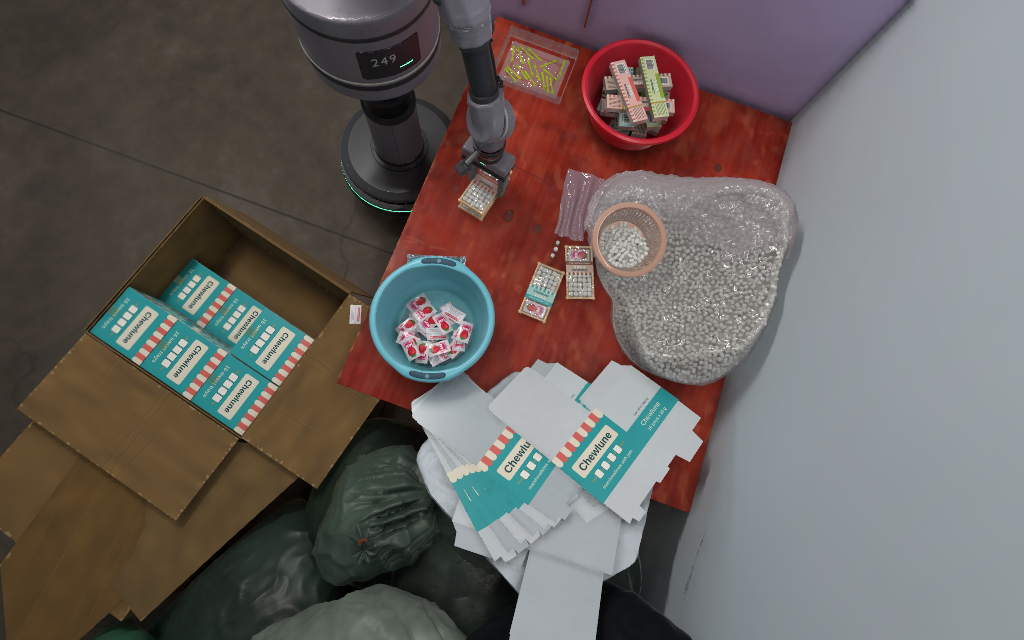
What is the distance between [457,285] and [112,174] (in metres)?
1.66

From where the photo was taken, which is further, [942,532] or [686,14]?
[686,14]

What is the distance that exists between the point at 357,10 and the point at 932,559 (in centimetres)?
128.6

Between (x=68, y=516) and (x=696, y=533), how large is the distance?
1491 millimetres

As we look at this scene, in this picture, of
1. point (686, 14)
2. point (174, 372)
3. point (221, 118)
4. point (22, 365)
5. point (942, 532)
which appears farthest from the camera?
point (221, 118)

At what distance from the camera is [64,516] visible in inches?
51.64

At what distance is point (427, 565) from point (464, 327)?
53.4 centimetres

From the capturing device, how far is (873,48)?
116.0cm

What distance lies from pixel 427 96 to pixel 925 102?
5.764 ft

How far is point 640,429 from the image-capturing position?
116.2 centimetres

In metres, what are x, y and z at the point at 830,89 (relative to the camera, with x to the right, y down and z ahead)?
(0.773, -0.560, 1.302)

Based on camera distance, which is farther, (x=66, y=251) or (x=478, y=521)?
(x=66, y=251)

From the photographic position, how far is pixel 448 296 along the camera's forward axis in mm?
1284

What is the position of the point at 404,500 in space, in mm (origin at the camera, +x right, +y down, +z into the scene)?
(-238, 400, 1187)

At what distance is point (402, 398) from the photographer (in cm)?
122.8

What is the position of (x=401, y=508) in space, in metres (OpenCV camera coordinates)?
(-0.243, 0.414, 1.178)

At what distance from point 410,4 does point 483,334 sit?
0.71m

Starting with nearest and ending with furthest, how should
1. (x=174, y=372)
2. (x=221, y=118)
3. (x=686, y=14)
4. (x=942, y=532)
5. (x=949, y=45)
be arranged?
(x=942, y=532) → (x=949, y=45) → (x=686, y=14) → (x=174, y=372) → (x=221, y=118)

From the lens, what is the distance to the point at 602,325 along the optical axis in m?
1.30

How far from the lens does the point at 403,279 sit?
47.62 inches

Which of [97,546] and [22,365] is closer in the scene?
[97,546]

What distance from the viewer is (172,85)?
2.14 meters

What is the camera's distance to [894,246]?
850 mm
